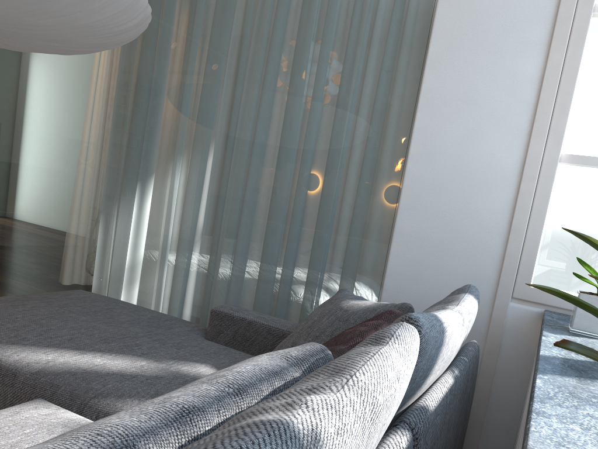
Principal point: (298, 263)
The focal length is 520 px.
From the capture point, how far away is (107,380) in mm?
1538

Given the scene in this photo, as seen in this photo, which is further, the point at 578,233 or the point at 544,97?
the point at 544,97

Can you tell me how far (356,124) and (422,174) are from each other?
1.21 feet

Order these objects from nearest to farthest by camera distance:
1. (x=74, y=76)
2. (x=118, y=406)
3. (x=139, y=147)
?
(x=118, y=406) < (x=139, y=147) < (x=74, y=76)

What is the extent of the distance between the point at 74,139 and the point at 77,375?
1.90 metres

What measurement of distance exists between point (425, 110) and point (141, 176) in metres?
1.54

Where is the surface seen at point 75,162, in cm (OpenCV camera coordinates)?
(-130, -59, 300)

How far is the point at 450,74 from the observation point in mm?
2056

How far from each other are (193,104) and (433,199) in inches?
51.8

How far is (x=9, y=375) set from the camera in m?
1.56

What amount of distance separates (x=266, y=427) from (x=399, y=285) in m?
1.78

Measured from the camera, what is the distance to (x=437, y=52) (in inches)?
81.7

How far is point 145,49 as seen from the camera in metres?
2.74

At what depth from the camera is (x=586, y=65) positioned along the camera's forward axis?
81.0ft

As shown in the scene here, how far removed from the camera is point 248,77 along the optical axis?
2.47 m

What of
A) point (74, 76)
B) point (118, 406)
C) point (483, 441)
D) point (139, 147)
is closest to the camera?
point (118, 406)

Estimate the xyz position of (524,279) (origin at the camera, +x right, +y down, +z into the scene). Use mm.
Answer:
(855, 62, 1955)

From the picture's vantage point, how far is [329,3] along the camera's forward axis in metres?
2.27

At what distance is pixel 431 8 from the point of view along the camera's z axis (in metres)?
2.08

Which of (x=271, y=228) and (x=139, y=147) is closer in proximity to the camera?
(x=271, y=228)

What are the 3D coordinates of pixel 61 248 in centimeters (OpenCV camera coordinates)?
(-142, -9, 308)

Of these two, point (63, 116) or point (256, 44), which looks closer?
point (256, 44)

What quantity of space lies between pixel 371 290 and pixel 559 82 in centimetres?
106
